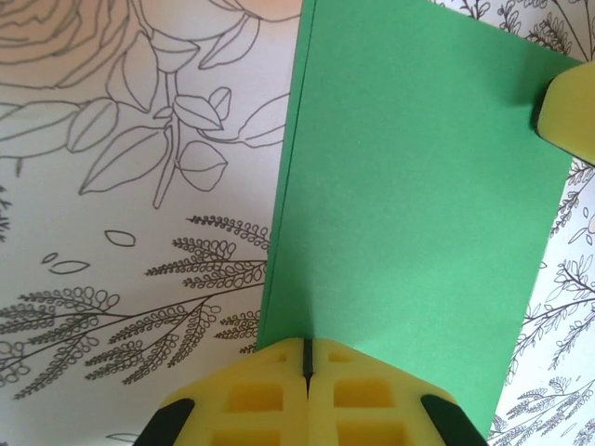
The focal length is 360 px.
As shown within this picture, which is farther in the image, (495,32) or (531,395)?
(531,395)

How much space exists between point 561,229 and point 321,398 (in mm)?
107

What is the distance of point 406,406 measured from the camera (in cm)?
6.0

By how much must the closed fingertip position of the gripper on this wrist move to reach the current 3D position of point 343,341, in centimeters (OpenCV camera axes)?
(1.0, -0.2, 0.5)

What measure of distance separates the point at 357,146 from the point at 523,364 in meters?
0.118

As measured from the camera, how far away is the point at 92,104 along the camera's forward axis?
0.198 ft

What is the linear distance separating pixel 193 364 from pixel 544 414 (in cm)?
16.2

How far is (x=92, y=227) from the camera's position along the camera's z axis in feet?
0.216

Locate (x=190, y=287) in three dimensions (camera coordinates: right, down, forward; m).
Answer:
(-0.023, 0.014, 0.077)

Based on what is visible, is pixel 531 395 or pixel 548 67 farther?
pixel 531 395

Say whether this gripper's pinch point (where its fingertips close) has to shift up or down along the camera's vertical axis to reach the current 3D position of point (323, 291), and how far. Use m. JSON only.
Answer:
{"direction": "up", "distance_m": 0.017}

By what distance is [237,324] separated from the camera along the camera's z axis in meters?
0.084

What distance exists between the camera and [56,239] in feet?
0.211

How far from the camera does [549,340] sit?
0.142 metres

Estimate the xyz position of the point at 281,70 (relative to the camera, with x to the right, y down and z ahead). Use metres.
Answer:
(-0.004, -0.030, 0.070)

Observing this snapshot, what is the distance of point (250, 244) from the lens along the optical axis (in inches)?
3.12

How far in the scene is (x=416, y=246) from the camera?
98mm

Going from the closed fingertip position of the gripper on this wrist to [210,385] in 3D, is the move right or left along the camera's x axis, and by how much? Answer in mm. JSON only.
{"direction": "left", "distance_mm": 19}

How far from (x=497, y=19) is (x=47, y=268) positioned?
4.39 inches

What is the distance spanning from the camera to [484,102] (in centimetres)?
9.2

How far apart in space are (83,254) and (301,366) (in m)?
0.048

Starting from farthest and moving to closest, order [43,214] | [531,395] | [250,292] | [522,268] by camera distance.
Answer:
[531,395]
[522,268]
[250,292]
[43,214]

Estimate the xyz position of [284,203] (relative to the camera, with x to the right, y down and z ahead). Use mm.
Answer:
(-3, -4, 79)

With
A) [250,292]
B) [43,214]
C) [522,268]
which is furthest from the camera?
[522,268]

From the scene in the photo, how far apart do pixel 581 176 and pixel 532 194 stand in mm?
23

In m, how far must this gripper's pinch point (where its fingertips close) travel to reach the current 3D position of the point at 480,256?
0.060

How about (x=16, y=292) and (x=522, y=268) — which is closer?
(x=16, y=292)
